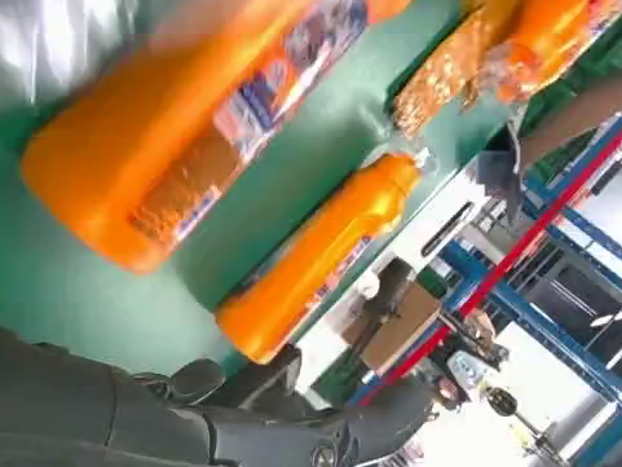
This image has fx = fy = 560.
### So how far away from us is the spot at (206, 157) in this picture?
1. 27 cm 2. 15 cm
1.

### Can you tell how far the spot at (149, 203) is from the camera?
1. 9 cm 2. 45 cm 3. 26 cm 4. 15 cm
3.

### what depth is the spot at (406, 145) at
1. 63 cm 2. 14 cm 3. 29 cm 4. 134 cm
1.

